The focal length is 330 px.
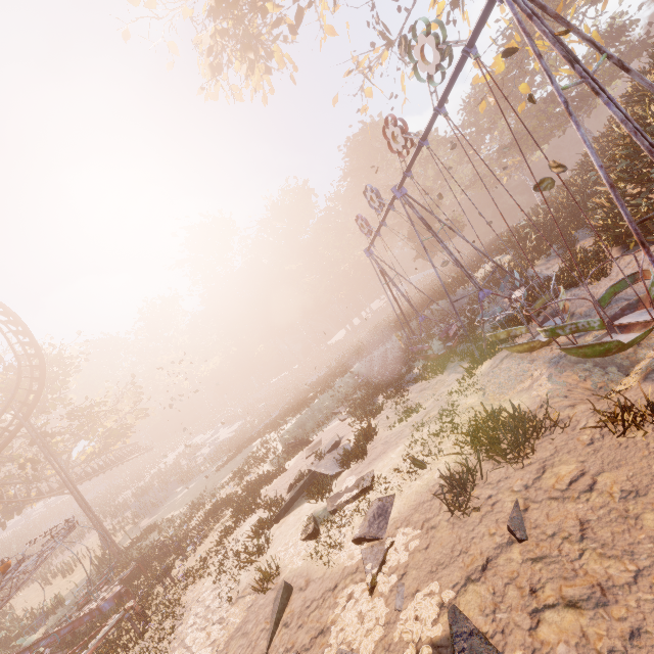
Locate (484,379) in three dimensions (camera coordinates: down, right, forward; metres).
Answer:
(1.46, 4.38, 9.07)

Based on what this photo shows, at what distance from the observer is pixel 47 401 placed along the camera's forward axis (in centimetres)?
2953

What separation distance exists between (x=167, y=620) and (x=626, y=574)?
1046cm

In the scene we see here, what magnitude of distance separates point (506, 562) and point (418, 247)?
40243 millimetres

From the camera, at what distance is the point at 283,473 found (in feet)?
51.3

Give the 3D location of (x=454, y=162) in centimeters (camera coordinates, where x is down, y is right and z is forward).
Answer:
(-2581, 2002, 5147)

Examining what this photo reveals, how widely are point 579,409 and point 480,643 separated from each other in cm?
386

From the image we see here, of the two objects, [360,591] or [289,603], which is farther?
[289,603]

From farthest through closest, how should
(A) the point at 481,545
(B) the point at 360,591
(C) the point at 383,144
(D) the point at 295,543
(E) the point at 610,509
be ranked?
(C) the point at 383,144 → (D) the point at 295,543 → (B) the point at 360,591 → (A) the point at 481,545 → (E) the point at 610,509

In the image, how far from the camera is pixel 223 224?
236ft

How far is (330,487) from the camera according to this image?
9.92 m

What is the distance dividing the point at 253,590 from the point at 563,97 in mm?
10805

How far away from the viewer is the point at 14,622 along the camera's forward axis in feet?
71.8

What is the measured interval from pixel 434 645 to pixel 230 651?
4.71 m

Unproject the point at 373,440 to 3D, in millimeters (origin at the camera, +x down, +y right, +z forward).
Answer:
(3819, 1559, 10961)

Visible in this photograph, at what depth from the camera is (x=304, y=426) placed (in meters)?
20.9

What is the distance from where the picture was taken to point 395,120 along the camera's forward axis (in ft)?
28.8

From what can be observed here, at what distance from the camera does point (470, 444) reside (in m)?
6.09

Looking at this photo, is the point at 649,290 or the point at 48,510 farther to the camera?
the point at 48,510

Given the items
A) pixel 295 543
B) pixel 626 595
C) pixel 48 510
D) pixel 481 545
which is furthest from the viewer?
pixel 48 510

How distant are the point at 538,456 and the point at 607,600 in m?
2.35

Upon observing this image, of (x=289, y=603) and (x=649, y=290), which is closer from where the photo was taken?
(x=649, y=290)

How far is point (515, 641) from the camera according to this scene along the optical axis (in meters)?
3.18
